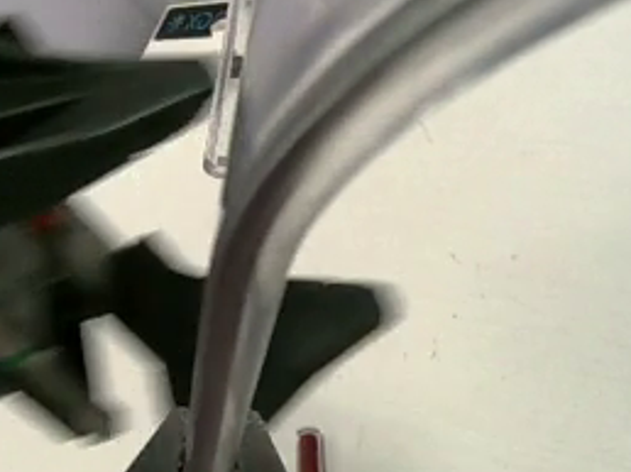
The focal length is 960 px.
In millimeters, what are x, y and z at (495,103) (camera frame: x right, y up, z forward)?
(105, 77, 584)

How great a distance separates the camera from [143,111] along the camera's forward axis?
0.21 m

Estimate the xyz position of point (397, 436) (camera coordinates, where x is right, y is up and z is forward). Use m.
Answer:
(0.043, -0.106, 0.500)

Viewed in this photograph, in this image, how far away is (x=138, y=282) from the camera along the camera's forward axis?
0.32 metres

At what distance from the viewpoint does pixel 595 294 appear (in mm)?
479

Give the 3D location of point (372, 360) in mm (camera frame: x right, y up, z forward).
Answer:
(32, -70, 536)

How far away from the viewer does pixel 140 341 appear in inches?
12.18

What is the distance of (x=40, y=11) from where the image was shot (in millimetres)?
812

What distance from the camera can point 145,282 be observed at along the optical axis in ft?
1.06

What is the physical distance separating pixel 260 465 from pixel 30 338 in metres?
0.15

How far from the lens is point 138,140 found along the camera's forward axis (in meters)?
0.22

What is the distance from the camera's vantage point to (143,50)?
89.5cm

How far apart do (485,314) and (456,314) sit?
0.02 metres

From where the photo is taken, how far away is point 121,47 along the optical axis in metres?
0.88
